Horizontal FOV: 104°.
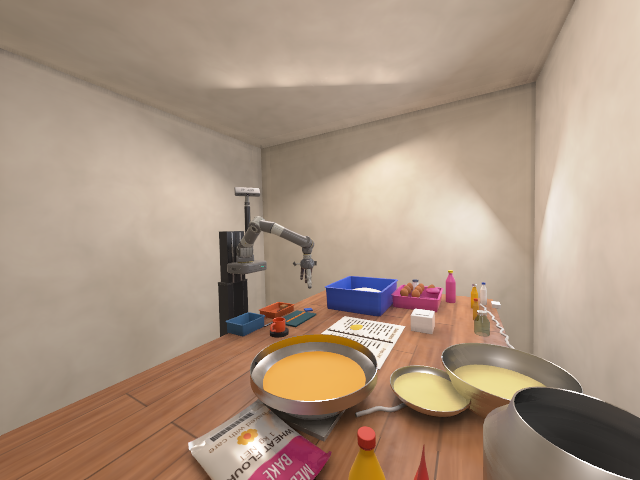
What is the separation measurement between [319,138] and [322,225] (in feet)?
3.585

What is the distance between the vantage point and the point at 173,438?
0.688 meters

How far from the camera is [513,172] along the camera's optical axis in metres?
2.201

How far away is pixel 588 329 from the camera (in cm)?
121.1

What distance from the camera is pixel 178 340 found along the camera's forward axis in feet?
8.499

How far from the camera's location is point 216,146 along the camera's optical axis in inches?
117.71

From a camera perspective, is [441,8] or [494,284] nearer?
[441,8]

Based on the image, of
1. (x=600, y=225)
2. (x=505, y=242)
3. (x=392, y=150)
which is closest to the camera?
(x=600, y=225)

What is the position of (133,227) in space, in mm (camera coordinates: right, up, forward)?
(-1666, 112, 2240)

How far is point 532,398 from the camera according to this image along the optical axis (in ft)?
1.507

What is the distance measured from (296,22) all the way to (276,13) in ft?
0.402

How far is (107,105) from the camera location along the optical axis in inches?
81.80

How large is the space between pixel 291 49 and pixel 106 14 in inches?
40.31

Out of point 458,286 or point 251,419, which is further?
point 458,286

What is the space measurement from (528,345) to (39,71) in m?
4.350

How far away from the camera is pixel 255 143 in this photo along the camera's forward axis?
3.422 m

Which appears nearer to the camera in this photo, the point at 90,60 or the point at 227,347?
the point at 227,347

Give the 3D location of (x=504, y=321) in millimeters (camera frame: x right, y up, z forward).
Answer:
(1677, -741, 2279)

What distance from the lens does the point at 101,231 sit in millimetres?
2043

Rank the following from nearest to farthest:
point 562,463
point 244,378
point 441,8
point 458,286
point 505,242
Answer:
point 562,463, point 244,378, point 441,8, point 505,242, point 458,286

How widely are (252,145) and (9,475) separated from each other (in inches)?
136.38

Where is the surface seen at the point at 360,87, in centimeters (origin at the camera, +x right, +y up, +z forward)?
(34.5, 129.7, 213.3)

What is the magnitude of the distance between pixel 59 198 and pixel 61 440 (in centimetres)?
185.9
